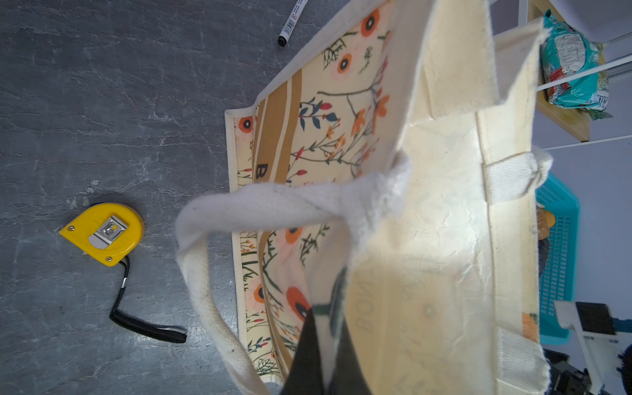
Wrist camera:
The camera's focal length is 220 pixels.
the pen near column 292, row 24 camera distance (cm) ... 35.0
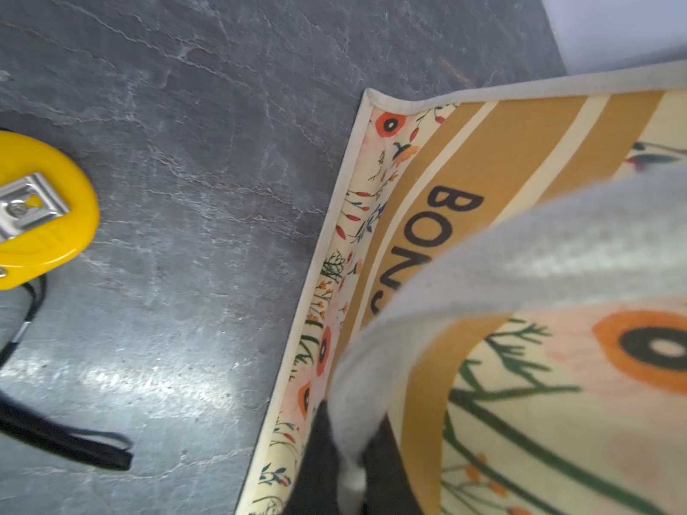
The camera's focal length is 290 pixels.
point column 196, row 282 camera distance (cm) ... 19.3
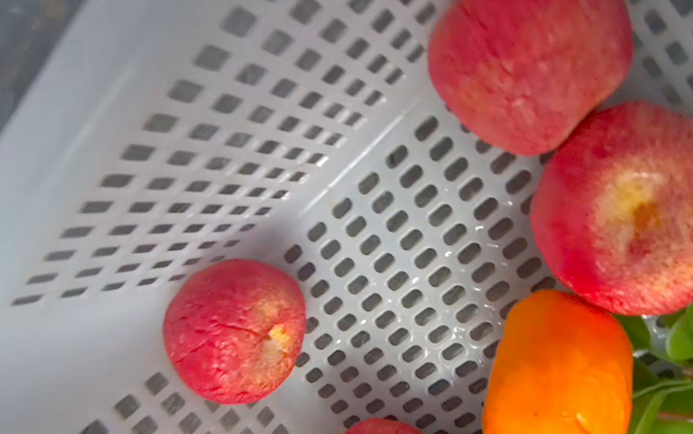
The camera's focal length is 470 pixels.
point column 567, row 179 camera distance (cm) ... 12.8
